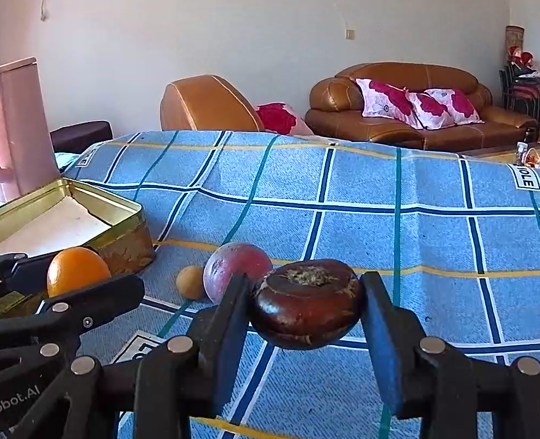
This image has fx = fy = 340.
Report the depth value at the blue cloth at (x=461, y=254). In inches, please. 10.1in
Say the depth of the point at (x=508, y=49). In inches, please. 116.5in
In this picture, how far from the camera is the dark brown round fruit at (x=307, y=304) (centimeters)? 9.9cm
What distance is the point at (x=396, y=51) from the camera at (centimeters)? 268.7cm
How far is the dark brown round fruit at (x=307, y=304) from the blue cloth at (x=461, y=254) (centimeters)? 22.2cm
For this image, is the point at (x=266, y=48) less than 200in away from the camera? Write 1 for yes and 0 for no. 1
